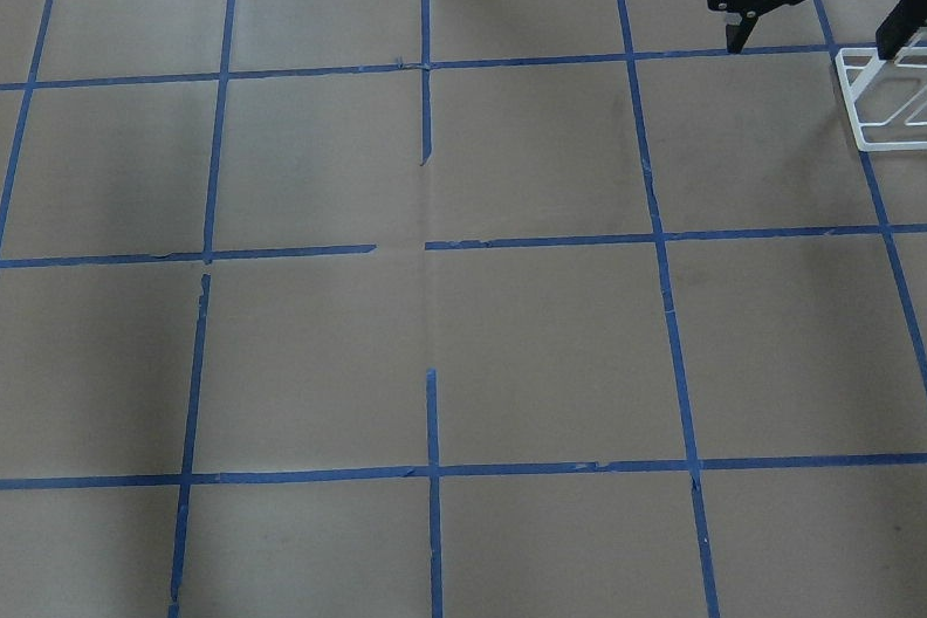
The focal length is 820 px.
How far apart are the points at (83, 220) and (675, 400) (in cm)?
66.4
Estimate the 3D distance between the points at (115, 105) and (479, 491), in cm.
62.2
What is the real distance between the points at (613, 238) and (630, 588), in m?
0.35
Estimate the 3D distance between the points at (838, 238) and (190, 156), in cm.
71.9
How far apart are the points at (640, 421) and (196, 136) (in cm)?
58.6
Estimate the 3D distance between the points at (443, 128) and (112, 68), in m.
0.42
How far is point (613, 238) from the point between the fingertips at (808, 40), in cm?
38.0
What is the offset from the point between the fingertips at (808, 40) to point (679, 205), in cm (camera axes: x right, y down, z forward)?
4.3, 7.8, 37.8
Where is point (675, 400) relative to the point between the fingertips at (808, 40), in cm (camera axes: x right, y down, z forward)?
1.1, 27.6, 29.0
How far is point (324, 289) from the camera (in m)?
0.87
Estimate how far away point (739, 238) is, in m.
0.87
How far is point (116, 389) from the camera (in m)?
0.83
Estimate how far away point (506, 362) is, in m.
0.83
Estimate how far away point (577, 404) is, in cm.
80.3
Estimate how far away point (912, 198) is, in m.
0.88
